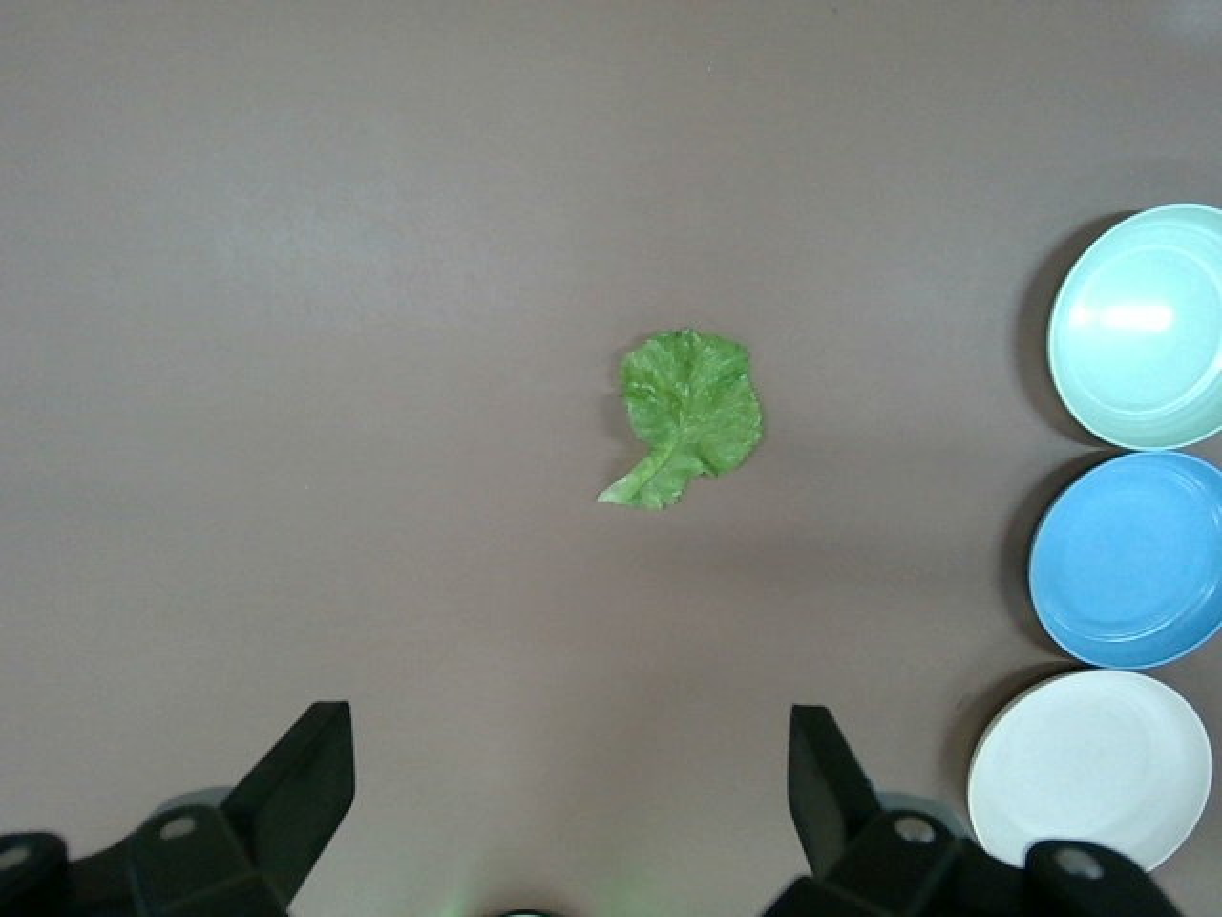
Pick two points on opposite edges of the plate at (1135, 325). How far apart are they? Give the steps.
True size: about 19.0 cm
Edge pixels: (1135, 214), (1135, 447)
Apparent size = 447 - 214 = 233 px
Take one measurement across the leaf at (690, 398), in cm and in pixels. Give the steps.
True size: about 14.4 cm
Edge pixels: (673, 504), (702, 334)
Apparent size = sqrt((702 - 673)^2 + (504 - 334)^2) = 172 px
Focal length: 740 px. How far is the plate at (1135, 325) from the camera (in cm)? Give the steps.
Depth = focal length * true size / apparent size = 740 * 19.0 / 233 = 60.3 cm
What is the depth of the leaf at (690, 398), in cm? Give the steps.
Depth = focal length * true size / apparent size = 740 * 14.4 / 172 = 62.0 cm
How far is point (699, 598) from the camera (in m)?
0.658
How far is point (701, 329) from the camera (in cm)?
61.5
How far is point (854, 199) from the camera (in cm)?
59.9
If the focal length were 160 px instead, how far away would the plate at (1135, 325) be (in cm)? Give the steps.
Depth = focal length * true size / apparent size = 160 * 19.0 / 233 = 13.0 cm
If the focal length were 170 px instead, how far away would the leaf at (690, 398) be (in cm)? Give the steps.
Depth = focal length * true size / apparent size = 170 * 14.4 / 172 = 14.2 cm
